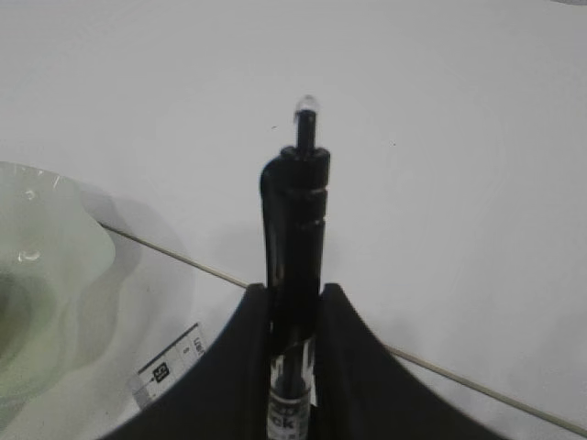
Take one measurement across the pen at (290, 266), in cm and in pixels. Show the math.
Real span ≈ 1.3 cm
Edge pixels: (267, 265), (320, 269)
Span in pixels = √((320 - 267)² + (269 - 265)²) = 53 px
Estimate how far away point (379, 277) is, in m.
0.327
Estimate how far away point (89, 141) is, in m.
0.430
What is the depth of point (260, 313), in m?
0.098
